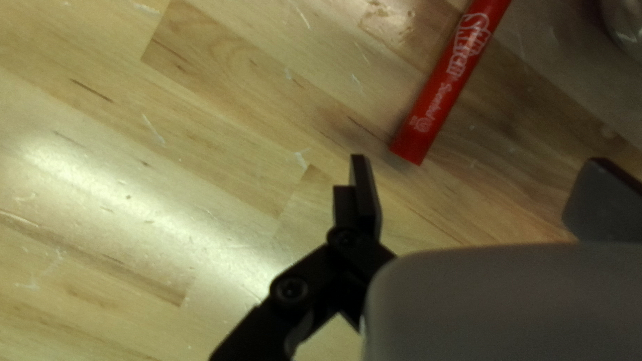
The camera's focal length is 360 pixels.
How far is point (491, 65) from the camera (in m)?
0.187
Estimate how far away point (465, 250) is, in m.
0.079
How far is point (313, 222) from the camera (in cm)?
19.5
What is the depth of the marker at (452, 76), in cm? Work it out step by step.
Physical size ≈ 1.7 cm
Opposite edges: (435, 67), (465, 83)
Size in the image = √((465 − 435)² + (83 − 67)²) = 34 px
Distance = focal length × physical size / size in the image = 360 × 1.7 / 34 = 18.0 cm
